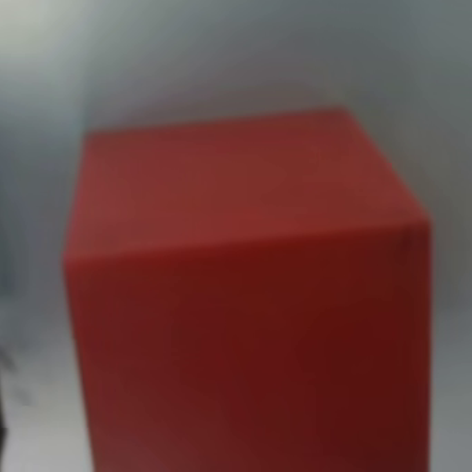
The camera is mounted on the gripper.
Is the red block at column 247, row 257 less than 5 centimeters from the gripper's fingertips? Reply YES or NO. YES.
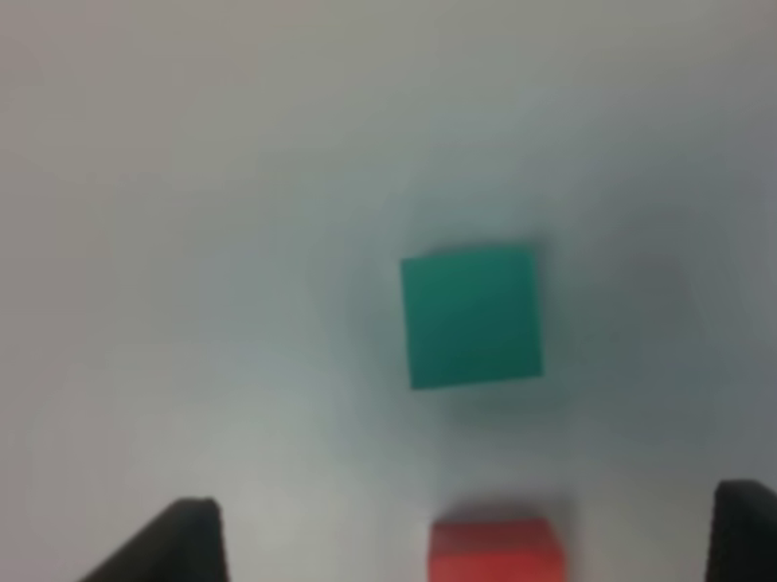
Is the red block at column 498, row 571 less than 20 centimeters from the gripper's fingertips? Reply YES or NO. YES.
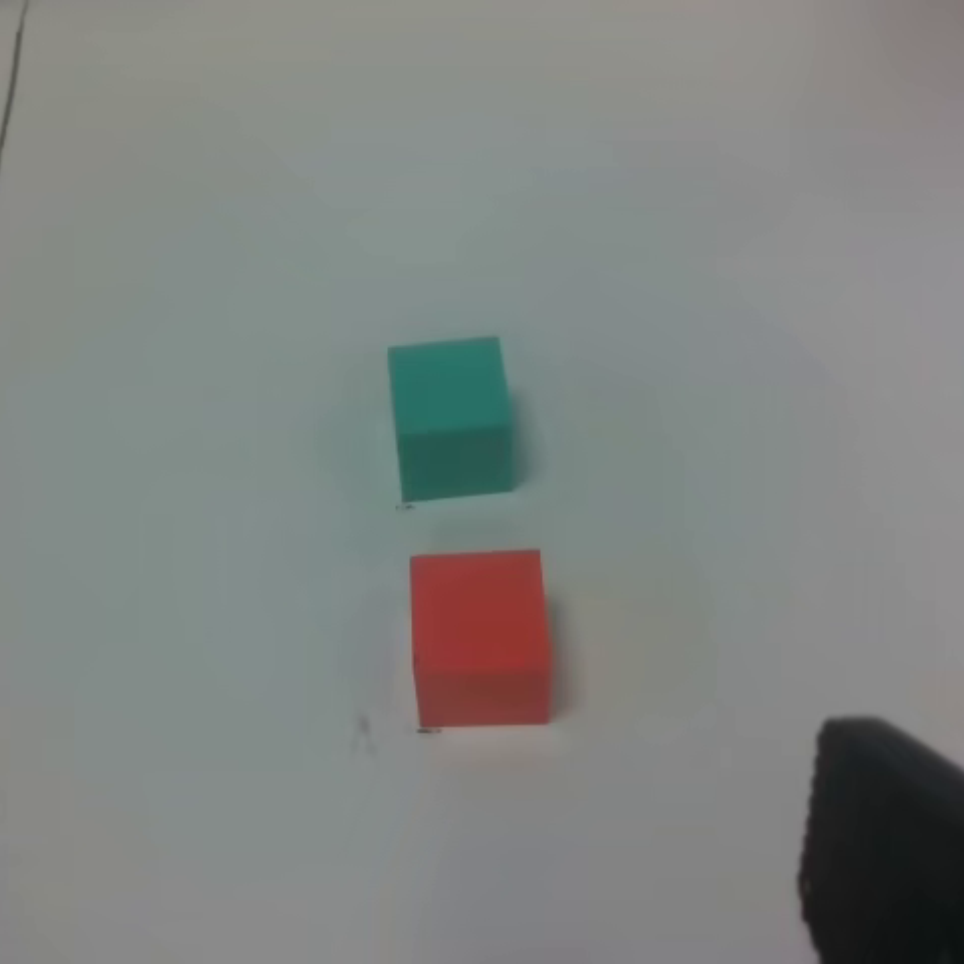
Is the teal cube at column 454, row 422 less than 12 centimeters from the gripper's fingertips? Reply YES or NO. NO.
